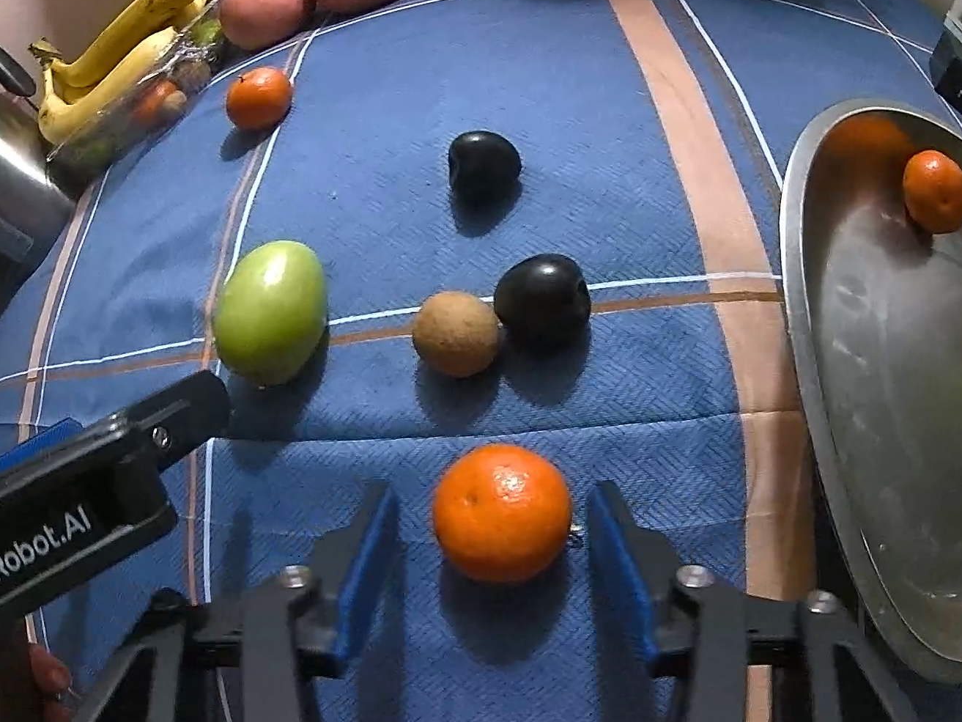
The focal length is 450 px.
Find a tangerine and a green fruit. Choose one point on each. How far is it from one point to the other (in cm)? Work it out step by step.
Tangerine: pixel (500, 501), depth ≈ 10.3 cm
Green fruit: pixel (272, 303), depth ≈ 12.9 cm
Gap in the image plane ≈ 8.8 cm
Depth gap = 12.9 − 10.3 = 2.6 cm
Distance = √(gap in the image plane² + depth gap²) = √(8.8² + 2.6²) = 9.2 cm
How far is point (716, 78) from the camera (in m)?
0.16
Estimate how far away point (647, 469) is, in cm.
12.5
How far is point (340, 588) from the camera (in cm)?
7.4
